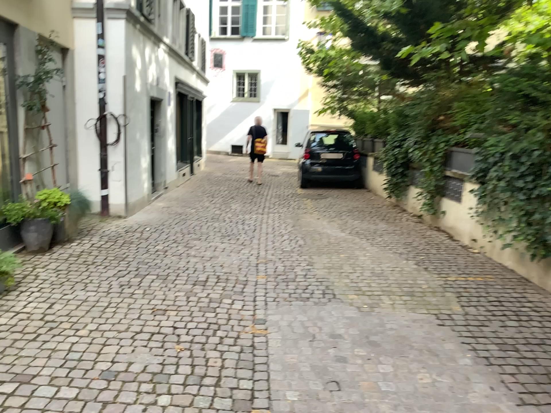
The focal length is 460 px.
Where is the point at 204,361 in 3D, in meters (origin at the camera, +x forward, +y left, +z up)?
(2.83, 0.41, -0.96)

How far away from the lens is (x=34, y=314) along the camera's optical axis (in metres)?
3.27

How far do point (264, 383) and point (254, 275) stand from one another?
1.96m

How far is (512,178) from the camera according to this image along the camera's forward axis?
4742 mm

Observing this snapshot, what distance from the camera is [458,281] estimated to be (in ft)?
14.9

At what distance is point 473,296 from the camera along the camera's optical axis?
163 inches

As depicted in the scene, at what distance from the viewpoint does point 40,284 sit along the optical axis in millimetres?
3910

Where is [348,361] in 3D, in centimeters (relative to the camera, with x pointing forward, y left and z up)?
(289, -49, -98)

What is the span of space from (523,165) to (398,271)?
1.61 metres

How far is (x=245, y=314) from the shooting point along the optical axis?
3.59 m

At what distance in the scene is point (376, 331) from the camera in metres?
3.35

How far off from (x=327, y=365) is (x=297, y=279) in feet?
5.43

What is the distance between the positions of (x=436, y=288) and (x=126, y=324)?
9.25 feet

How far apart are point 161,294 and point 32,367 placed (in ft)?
4.54

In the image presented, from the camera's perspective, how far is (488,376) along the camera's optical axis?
2748 millimetres

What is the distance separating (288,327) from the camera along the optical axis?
3.39m

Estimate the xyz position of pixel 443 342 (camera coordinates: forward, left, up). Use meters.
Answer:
(3.19, -1.21, -0.95)
